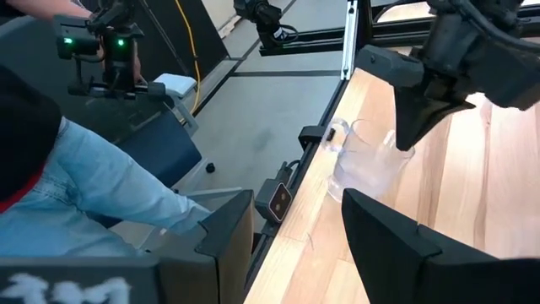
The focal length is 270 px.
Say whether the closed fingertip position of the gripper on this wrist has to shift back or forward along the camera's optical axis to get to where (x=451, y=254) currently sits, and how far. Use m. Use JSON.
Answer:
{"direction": "back", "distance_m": 0.052}

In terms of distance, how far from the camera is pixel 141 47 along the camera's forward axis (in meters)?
2.06

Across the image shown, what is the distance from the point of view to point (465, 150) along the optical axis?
0.37 m

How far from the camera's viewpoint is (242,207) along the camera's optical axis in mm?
85

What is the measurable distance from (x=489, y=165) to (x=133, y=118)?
141.3 centimetres

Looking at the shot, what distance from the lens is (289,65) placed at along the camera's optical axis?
2.34m

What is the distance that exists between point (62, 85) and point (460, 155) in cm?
140.4

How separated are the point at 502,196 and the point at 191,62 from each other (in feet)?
8.27

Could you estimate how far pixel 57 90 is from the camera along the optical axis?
1.14 metres

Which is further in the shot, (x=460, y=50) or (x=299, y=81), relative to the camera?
(x=299, y=81)

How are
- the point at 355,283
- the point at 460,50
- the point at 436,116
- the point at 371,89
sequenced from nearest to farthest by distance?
the point at 460,50 → the point at 436,116 → the point at 355,283 → the point at 371,89

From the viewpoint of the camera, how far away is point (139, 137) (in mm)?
1326

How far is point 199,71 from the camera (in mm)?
2568

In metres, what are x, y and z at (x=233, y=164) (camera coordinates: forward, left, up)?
(1.763, 0.242, -0.068)

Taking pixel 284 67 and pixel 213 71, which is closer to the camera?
pixel 284 67

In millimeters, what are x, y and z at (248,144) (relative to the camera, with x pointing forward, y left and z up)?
(1836, 150, 60)

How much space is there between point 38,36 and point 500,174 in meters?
1.44

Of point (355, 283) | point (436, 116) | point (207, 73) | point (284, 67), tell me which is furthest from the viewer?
point (207, 73)

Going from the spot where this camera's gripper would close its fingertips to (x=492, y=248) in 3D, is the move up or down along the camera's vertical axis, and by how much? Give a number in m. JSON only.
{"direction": "down", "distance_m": 0.081}

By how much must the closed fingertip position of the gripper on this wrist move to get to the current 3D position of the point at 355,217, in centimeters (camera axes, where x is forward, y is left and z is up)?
(-1.8, -1.8, -0.3)

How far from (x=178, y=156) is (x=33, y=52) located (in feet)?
2.21

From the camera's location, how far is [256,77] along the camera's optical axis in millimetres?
2407

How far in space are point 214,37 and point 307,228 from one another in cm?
265.7

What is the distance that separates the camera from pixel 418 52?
264mm

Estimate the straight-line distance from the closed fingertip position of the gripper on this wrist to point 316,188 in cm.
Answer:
30.9

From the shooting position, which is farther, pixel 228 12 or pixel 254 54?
pixel 228 12

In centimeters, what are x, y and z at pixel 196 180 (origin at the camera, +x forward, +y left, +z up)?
(178.4, 48.8, -17.4)
